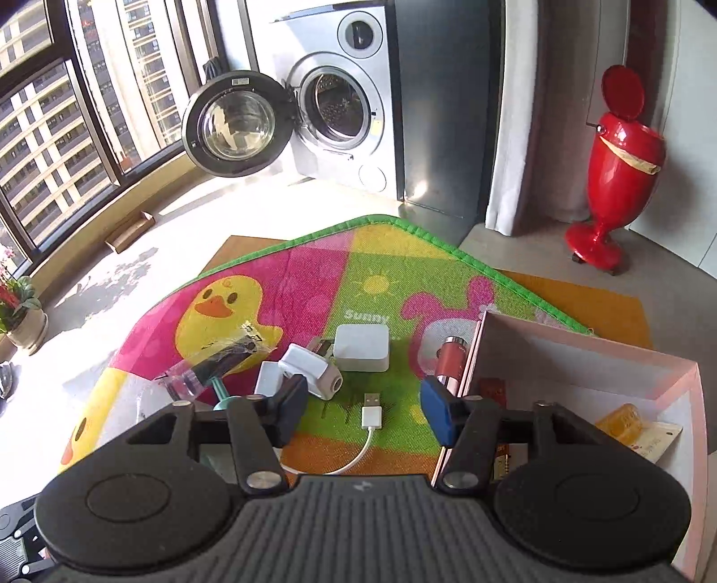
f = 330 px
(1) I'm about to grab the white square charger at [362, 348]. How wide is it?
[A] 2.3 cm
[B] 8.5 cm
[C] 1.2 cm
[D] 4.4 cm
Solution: [D] 4.4 cm
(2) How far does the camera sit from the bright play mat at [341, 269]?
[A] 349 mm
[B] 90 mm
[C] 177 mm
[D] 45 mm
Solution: [A] 349 mm
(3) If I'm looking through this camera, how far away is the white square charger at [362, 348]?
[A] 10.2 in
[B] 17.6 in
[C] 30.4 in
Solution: [A] 10.2 in
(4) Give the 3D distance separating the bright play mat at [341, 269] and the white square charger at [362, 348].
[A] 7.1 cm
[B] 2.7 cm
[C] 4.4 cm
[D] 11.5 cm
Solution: [D] 11.5 cm
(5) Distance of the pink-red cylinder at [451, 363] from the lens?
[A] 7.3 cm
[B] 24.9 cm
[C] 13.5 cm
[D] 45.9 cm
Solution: [B] 24.9 cm
